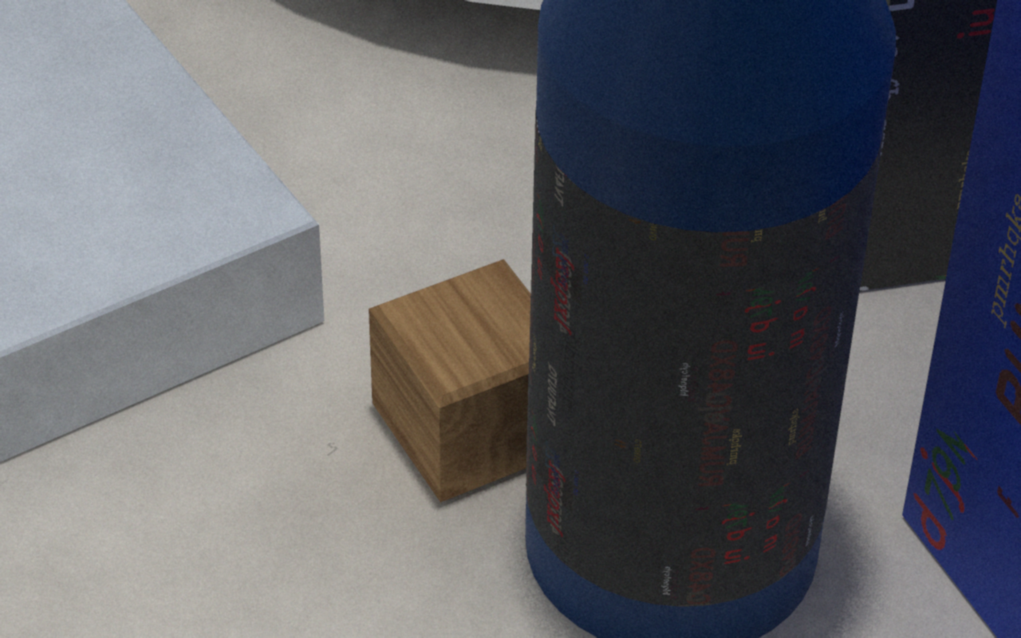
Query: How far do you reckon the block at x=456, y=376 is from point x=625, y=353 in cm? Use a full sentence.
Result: A string stretched from the block at x=456, y=376 to point x=625, y=353 would measure 6.8 cm.
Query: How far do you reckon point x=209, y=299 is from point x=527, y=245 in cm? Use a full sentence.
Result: A string stretched from point x=209, y=299 to point x=527, y=245 would measure 7.7 cm.
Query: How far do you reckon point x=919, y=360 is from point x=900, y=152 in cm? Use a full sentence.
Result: A string stretched from point x=919, y=360 to point x=900, y=152 would measure 4.5 cm.
